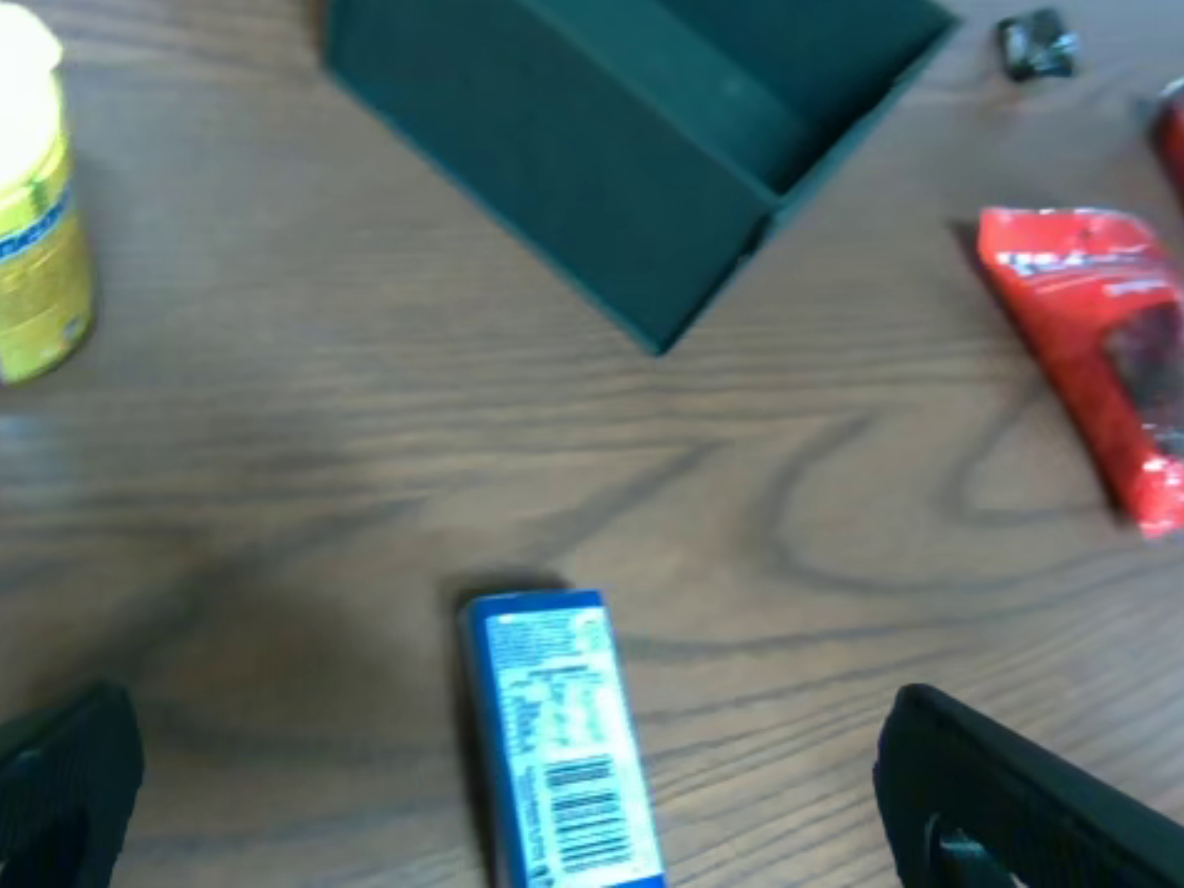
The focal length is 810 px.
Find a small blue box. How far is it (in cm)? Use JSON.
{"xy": [577, 826], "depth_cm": 19.5}
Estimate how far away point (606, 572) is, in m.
0.256
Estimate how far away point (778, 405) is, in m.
0.314
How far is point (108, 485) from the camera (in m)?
0.221
